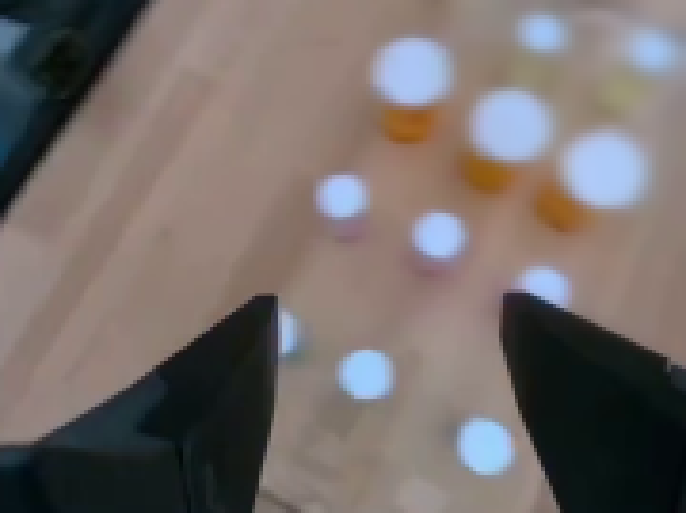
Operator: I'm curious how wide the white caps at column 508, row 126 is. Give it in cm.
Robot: 4.6
